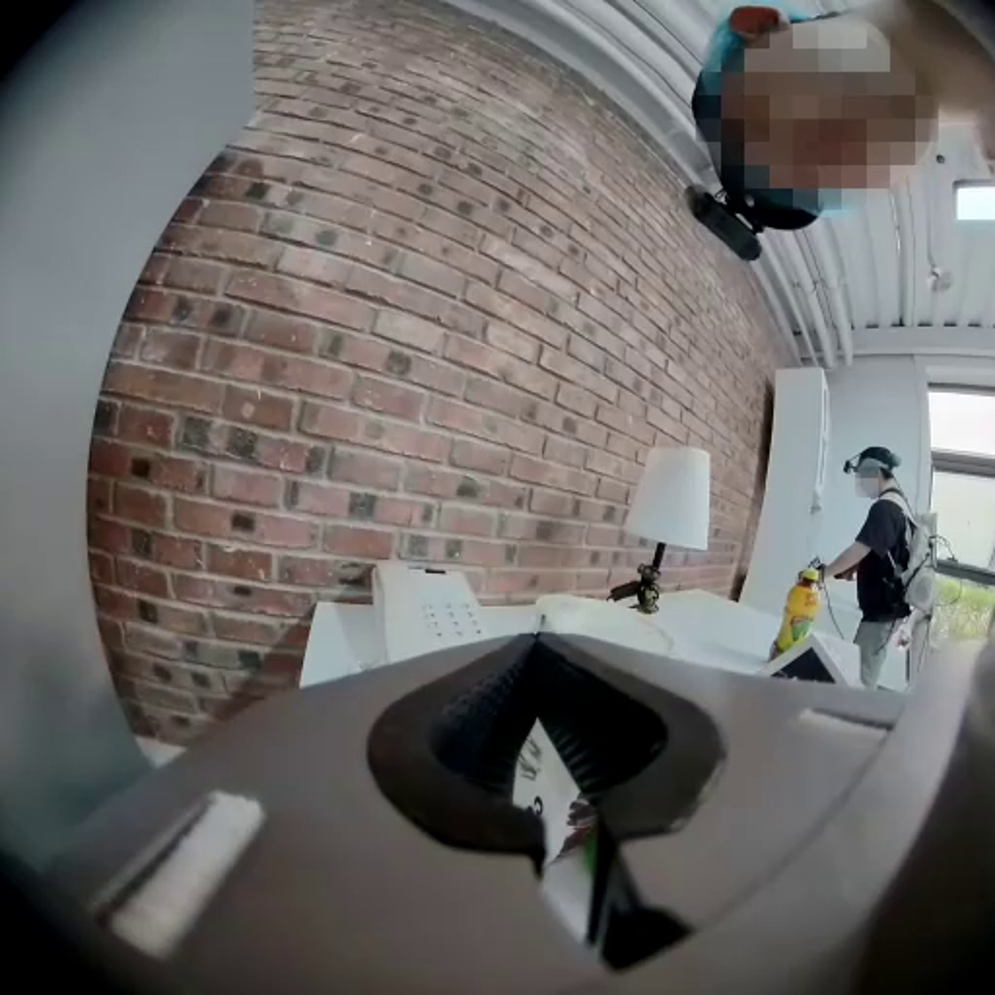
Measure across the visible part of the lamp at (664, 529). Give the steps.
True size ≈ 14.2 cm
Edges: (627, 521), (705, 538)
Apparent size = sqrt((705 - 627)^2 + (538 - 521)^2) = 80 px
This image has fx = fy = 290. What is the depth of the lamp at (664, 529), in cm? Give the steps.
Depth = focal length * true size / apparent size = 290 * 14.2 / 80 = 51.5 cm
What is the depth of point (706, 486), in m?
0.489
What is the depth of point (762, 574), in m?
1.279
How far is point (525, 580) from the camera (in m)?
0.621
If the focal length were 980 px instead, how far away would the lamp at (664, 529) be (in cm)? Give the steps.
Depth = focal length * true size / apparent size = 980 * 14.2 / 80 = 173.9 cm
